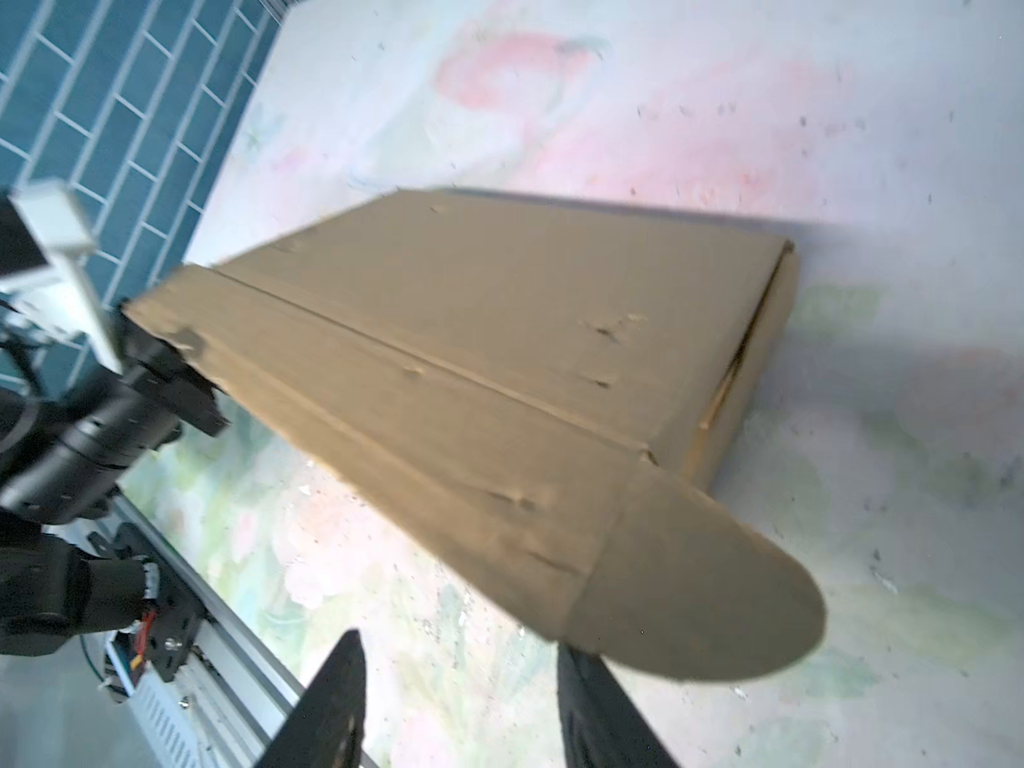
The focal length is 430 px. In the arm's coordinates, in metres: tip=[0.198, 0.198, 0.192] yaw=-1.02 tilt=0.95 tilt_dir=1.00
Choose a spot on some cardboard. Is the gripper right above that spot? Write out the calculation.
Cardboard: pixel (509, 358)
Going straight down, the gripper lands at: (618, 603)
Offset right in the picture ≈ 0.003 m
Offset up in the picture ≈ 0.080 m
Picture right, in the arm's axes = (cos(yaw), sin(yaw)) = (cos(-1.02), sin(-1.02)) = (0.523, -0.852)
Picture up, in the arm's axes = (-sin(yaw), cos(yaw)) = (0.852, 0.523)
Move = offset right * picture right + offset up * picture up = 0.003 * (0.523, -0.852) + 0.080 * (0.852, 0.523) = (0.070, 0.039) m
Goal = tip + move = (0.198, 0.198) + (0.070, 0.039) = (0.268, 0.237) m
Distance to move = sqrt(0.070^2 + 0.039^2) = 0.080 m
Lined up (within 0.02 m)? 0.080 >= 0.02, so no
